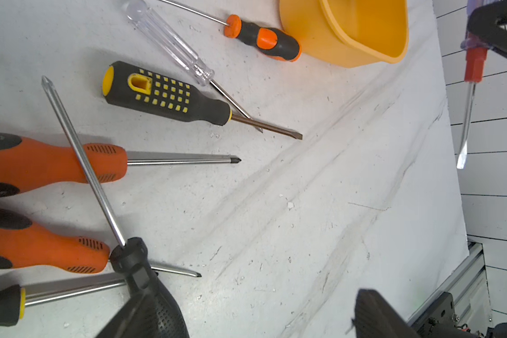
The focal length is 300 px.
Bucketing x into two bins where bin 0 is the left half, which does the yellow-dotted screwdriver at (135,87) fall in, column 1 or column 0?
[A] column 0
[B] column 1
A
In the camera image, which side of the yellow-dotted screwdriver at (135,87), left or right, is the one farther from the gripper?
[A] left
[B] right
A
